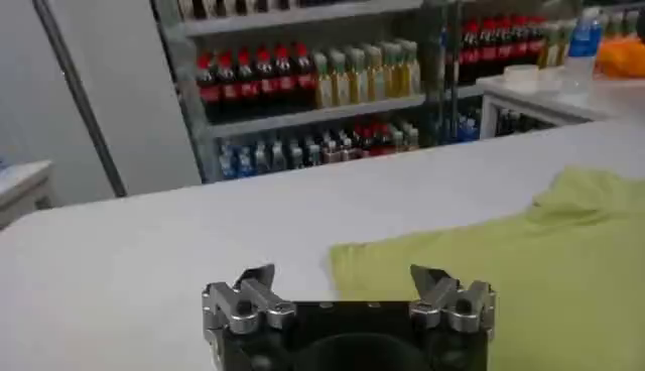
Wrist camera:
1. How far is the shirt at (525, 272) from me, looking through this camera? [centimetres]
33.4
2. I need to know if the spot at (53, 93) is closer than 90 cm to the camera.
No.
3. Identify whichever of the spot at (550, 347) and the spot at (174, 130) lies farther from the camera.
spot at (174, 130)
4. For the log: distance between the spot at (269, 73) and the shirt at (525, 272)? [centimetres]
112.1
5. I need to know: is the spot at (269, 73) nearer the camera than the spot at (58, 174) is?
Yes.
6. Which lies at the greater depth: the spot at (404, 269) or the spot at (497, 153)?
spot at (497, 153)
7. For the log: distance between the spot at (58, 174) and the spot at (174, 130)? [centimetres]
68.0
8. What distance is there between the spot at (497, 153) and the spot at (53, 93)? [centimetres]
199.4
